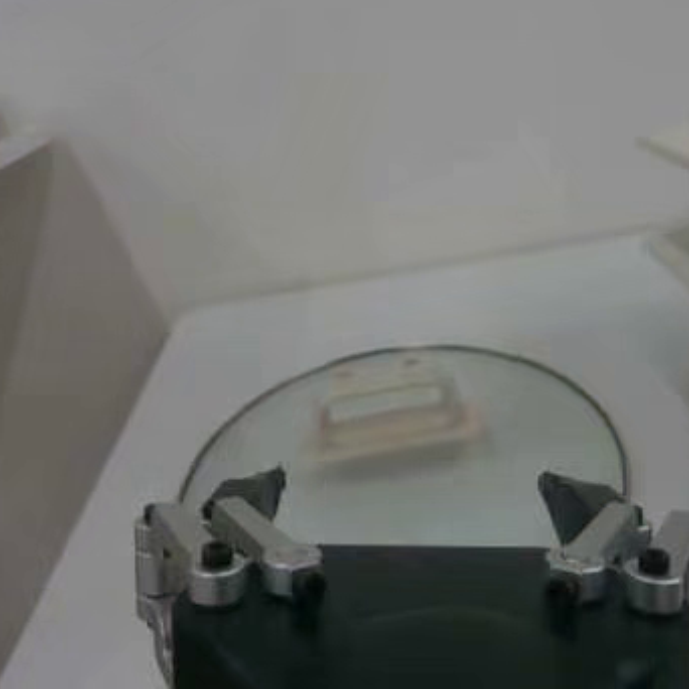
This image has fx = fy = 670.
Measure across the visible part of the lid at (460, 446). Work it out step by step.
True size ≈ 27.7 cm
Opposite edges: (206, 446), (619, 446)
Size in the image = 619 - 206 = 413 px
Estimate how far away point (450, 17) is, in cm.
58.4
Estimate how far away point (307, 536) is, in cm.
38.1
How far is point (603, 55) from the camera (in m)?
0.60
